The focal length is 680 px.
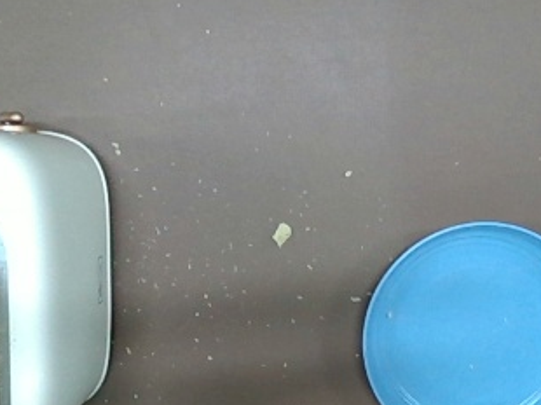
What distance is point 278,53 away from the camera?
1.848ft

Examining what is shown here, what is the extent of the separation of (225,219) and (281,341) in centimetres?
11.5

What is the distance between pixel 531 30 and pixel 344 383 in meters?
0.336

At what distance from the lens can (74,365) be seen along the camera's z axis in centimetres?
47.8

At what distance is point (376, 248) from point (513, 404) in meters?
0.181

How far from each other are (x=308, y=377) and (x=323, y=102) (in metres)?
0.236

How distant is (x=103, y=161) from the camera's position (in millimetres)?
571

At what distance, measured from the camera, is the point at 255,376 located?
581 mm

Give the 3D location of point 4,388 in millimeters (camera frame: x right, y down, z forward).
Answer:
(-166, 116, 421)

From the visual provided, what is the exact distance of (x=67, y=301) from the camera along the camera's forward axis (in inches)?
17.93

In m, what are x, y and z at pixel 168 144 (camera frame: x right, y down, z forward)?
(-0.085, -0.048, 0.569)

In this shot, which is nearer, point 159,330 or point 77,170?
point 77,170

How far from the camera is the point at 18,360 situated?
0.418 meters

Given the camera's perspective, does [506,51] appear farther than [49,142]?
Yes

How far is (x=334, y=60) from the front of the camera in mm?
563

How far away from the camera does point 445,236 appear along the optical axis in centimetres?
56.1

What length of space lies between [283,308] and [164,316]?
0.102 metres

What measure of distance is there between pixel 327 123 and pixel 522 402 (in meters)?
0.294

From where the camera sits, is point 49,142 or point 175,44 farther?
point 175,44

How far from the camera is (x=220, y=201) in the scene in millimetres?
572

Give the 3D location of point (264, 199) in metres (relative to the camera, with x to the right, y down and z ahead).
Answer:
(-0.005, -0.002, 0.571)
